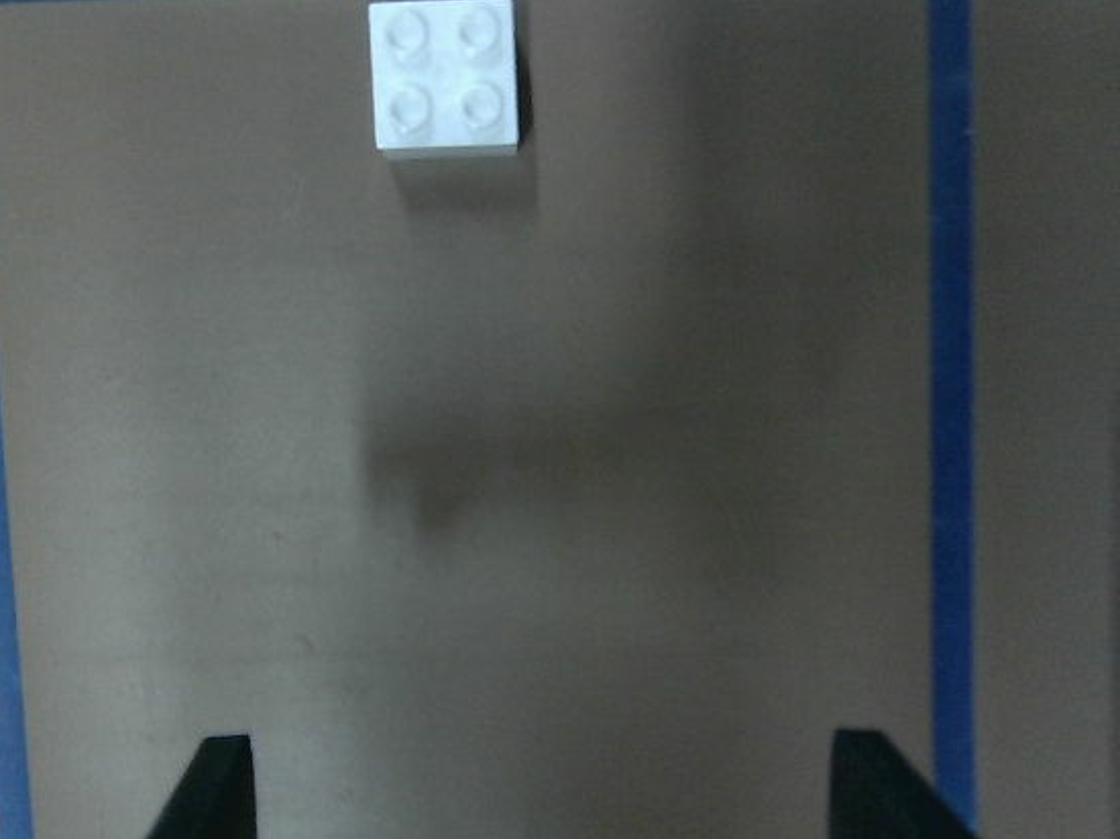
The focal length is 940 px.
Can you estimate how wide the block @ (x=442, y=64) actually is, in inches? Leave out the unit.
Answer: 1.2
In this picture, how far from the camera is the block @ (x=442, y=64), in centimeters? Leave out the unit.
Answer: 20.9
